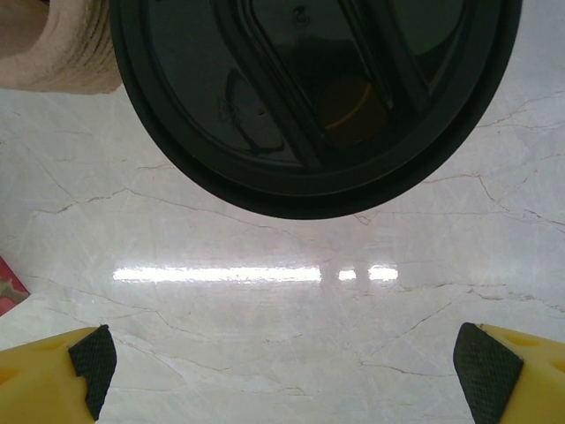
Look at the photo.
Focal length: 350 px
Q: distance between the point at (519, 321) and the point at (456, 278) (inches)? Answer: 1.9 inches
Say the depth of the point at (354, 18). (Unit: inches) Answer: 2.6 inches
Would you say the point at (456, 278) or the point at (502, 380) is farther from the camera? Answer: the point at (456, 278)
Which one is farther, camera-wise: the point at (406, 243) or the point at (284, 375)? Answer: the point at (284, 375)
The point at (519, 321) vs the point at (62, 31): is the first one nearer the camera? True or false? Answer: false
